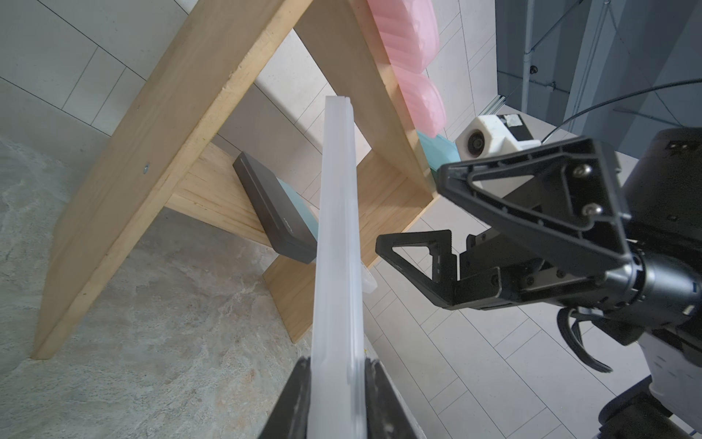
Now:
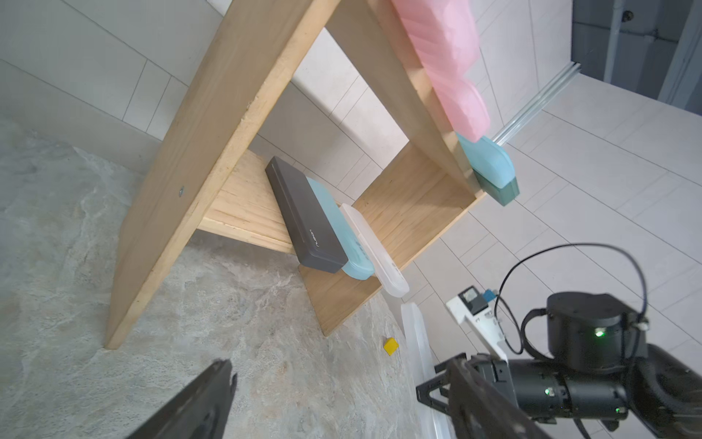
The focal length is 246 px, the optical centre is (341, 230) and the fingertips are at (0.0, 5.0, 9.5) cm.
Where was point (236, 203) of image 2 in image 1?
[205, 187]
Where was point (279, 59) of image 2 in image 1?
[264, 33]
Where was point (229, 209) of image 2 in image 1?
[199, 191]
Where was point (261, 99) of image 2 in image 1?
[244, 69]
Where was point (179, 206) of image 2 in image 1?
[143, 183]
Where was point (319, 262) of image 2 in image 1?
[294, 250]
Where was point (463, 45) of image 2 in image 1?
[428, 37]
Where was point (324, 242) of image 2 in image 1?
[298, 230]
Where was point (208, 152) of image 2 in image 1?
[181, 123]
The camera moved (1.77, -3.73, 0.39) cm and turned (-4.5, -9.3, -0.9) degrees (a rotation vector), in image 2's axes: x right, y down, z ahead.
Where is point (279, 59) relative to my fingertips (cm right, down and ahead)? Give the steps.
Match in image 1: (264, 33)
Lens distortion: small
With the camera's turn undone = (264, 33) rotated by (4.5, 9.3, 0.9) degrees = (306, 6)
Shift in y = 6 − 59 = -53 px
Pixels from centre = 6 − 230 = -224 px
Depth = (focal length × move down − pixels from centre × move ahead) / shift = (246 × (-3.73) − (-224) × 0.39) / (-53) = (-917.58 − (-87.36)) / (-53) = -830.22 / (-53) = 15.7 cm
Right of the camera ≈ -3.9 cm
Down from the camera ≈ -10.2 cm
Offset = (right, down, depth) − fingertips = (-3.9, -10.2, 15.7) − (0.0, 5.0, 9.5) = (-3.9, -15.2, 6.2) cm
Between the fingers? no
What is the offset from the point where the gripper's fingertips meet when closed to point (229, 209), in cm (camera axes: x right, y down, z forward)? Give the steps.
Match in image 1: (199, 191)
Lens distortion: small
With the camera's turn undone = (199, 191) rotated by (4.5, 9.3, 0.9) degrees = (247, 173)
Shift in y = 173 − 209 = -36 px
Pixels from centre = 173 − 230 = -57 px
Depth = (focal length × move down − pixels from centre × move ahead) / shift = (246 × (-3.73) − (-57) × 0.39) / (-36) = (-917.58 − (-22.23)) / (-36) = -895.35 / (-36) = 24.9 cm
Right of the camera = (x − centre x) × depth / focal length = (229 − 341) × 24.9 / 246 = -11.3 cm
Down from the camera = (y − centre y) × depth / focal length = (209 − 230) × 24.9 / 246 = -2.1 cm
Offset = (right, down, depth) − fingertips = (-11.3, -2.1, 24.9) − (0.0, 5.0, 9.5) = (-11.3, -7.1, 15.4) cm
Between the fingers? no
